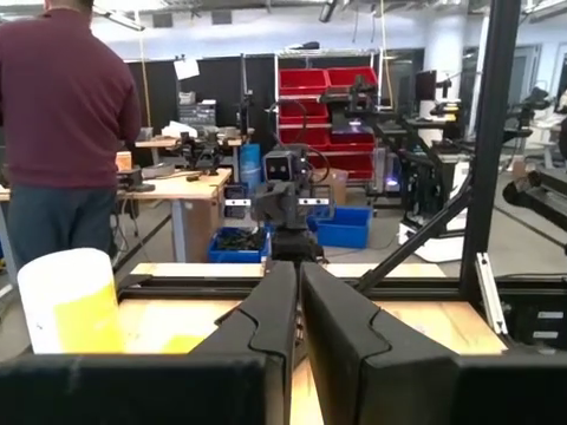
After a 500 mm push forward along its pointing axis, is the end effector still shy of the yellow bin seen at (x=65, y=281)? No
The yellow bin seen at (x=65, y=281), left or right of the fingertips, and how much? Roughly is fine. Left by 244 mm
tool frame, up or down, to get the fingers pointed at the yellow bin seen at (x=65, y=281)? Down
